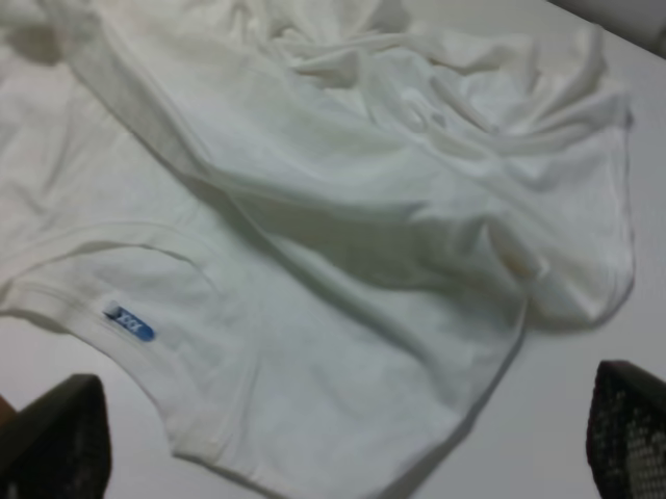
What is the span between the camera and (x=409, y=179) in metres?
0.429

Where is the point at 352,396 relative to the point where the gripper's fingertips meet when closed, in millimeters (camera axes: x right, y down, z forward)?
(8, 54, 253)

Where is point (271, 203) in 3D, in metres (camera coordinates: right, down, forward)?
(-0.040, -0.034, 0.419)

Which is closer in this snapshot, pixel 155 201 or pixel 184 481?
pixel 184 481

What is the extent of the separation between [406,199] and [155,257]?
17.9 centimetres

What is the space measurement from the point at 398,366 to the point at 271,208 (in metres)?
0.135

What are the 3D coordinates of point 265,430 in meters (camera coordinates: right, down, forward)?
(-0.038, 0.104, 0.367)

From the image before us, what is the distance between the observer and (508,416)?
0.365 m

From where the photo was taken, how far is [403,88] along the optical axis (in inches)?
19.77

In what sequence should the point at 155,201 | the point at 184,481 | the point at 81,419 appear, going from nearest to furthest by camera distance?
the point at 81,419 → the point at 184,481 → the point at 155,201

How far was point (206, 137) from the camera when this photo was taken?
1.417 feet

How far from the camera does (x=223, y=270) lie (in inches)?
16.88

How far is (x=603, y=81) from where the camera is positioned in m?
0.542

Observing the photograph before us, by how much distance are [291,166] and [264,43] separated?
0.500 ft

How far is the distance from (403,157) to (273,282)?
0.129 metres

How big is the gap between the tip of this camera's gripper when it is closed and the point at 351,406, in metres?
0.257

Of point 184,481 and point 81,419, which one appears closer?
point 81,419

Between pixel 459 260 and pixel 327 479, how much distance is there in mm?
153

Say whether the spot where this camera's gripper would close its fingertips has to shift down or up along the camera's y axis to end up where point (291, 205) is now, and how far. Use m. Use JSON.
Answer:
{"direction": "up", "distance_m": 0.062}

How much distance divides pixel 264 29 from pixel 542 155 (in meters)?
0.250

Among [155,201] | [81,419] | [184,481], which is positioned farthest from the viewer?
[155,201]

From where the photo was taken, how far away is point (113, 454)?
0.384 ft

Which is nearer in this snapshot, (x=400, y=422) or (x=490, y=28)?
(x=400, y=422)

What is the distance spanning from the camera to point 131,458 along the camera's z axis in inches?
14.07

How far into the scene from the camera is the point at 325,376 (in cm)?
38.4

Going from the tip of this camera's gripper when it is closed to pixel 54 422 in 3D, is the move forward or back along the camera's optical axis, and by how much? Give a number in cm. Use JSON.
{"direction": "back", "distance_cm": 2.4}

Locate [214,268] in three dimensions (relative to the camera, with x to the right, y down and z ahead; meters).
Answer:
(-0.079, 0.010, 0.429)
